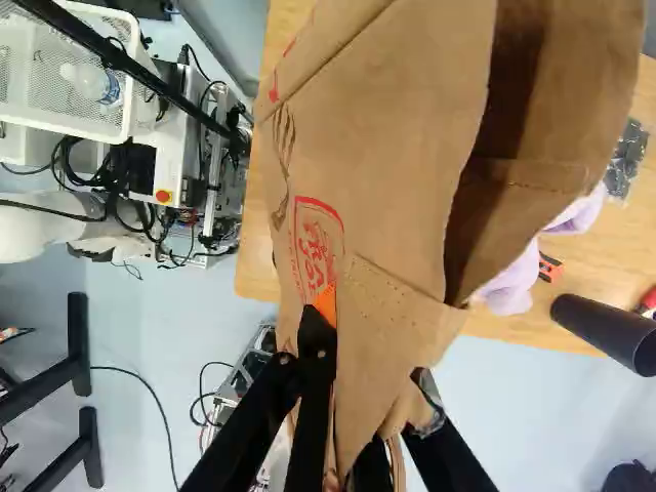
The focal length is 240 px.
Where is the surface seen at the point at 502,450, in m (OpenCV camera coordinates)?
(0.995, 1.172, 1.440)

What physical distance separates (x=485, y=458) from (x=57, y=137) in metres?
2.365

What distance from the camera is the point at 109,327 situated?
4.191 ft

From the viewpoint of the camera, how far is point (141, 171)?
2.051 feet

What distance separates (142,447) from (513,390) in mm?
2168

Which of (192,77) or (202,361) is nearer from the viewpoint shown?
(192,77)

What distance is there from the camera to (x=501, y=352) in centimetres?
130.9

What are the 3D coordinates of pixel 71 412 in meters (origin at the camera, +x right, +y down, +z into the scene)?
(-1.534, 0.910, 1.354)

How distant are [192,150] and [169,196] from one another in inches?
5.33

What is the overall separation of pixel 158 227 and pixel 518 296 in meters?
0.908

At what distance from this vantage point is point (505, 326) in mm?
517

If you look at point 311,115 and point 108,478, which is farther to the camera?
point 108,478

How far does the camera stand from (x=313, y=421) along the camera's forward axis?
0.096m

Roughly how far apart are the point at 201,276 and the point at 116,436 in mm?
1152

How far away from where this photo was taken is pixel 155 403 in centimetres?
136.4

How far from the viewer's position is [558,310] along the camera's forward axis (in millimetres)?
495

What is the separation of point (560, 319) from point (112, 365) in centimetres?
192.9

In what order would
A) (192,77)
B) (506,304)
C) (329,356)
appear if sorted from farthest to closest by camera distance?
(192,77) → (506,304) → (329,356)

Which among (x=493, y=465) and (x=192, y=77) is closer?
(x=192, y=77)

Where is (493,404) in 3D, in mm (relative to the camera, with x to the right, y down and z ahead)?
(887, 845, 1374)

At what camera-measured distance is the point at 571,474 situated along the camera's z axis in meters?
1.492

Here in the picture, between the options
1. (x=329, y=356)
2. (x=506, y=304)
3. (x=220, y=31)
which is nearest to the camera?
(x=329, y=356)

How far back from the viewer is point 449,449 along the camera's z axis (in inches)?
3.37
